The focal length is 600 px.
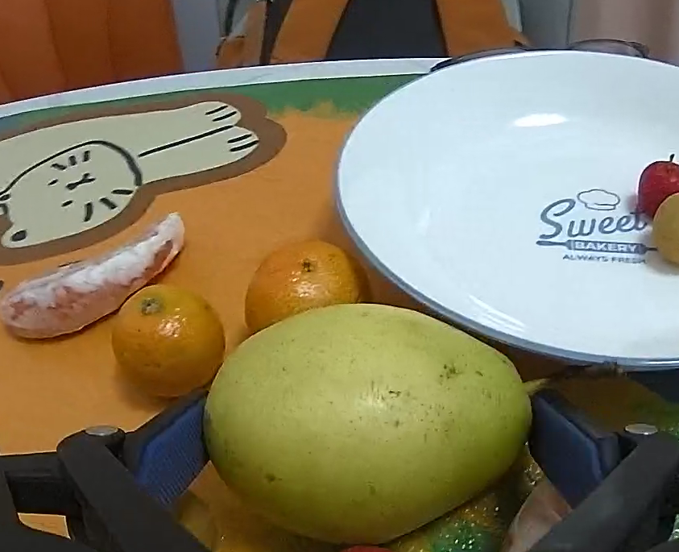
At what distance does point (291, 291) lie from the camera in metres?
0.191

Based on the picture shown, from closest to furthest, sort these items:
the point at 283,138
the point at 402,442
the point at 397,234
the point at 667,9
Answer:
1. the point at 402,442
2. the point at 397,234
3. the point at 283,138
4. the point at 667,9

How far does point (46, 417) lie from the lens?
205mm

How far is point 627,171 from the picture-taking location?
249 mm

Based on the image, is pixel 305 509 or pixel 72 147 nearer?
pixel 305 509

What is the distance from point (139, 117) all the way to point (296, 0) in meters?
0.306

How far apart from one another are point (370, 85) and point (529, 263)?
7.88 inches

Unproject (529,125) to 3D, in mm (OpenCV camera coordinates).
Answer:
(91, -72, 272)

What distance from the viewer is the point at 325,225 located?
267 millimetres

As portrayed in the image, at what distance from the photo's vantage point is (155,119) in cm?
39.0

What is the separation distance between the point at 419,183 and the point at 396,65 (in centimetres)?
18.3

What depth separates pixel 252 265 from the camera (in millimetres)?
253

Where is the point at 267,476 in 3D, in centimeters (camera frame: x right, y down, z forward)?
(-1.4, 3.9, 11.3)

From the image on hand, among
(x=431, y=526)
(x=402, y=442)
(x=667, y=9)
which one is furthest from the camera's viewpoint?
(x=667, y=9)

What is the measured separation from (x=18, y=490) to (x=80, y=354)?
0.154m

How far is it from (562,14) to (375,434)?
60.5cm

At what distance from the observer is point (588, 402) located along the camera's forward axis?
175 mm

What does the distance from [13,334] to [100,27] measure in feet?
2.756

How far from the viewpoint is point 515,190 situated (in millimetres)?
250

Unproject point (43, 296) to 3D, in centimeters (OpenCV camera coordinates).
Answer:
(-12.1, 0.9, 22.6)

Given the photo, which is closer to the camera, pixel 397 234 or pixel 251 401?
pixel 251 401

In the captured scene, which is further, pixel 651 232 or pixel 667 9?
pixel 667 9

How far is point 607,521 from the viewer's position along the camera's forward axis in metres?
0.066
